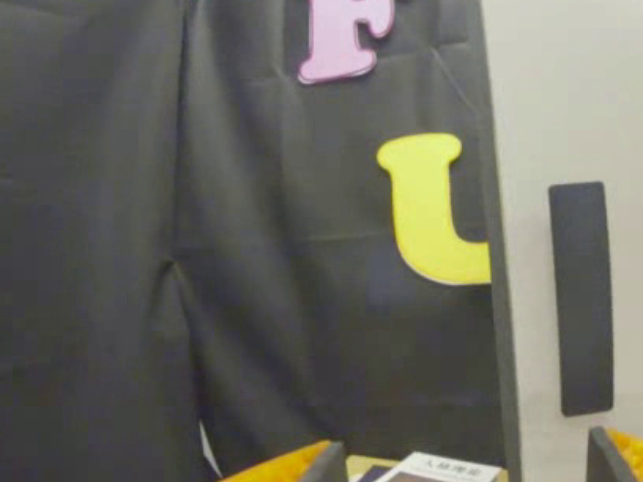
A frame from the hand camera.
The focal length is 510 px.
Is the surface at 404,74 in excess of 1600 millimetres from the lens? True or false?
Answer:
false
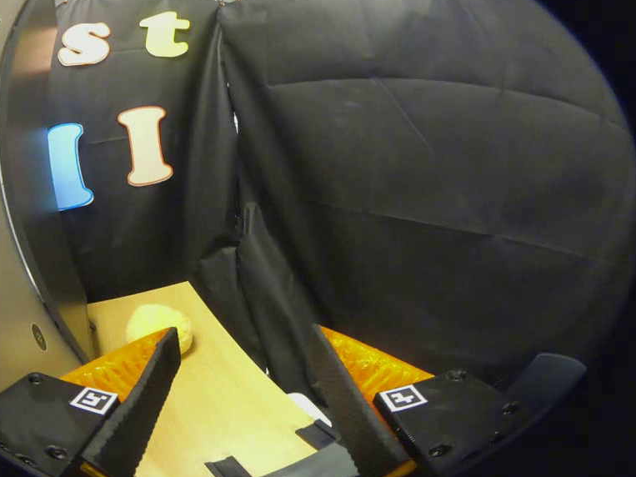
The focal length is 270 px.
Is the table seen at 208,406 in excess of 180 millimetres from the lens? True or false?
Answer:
true
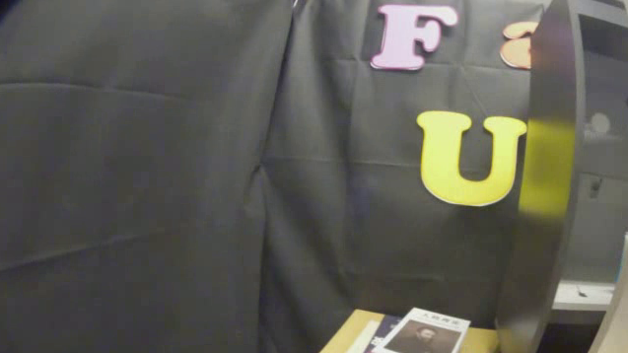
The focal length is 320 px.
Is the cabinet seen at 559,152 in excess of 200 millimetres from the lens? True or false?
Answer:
true
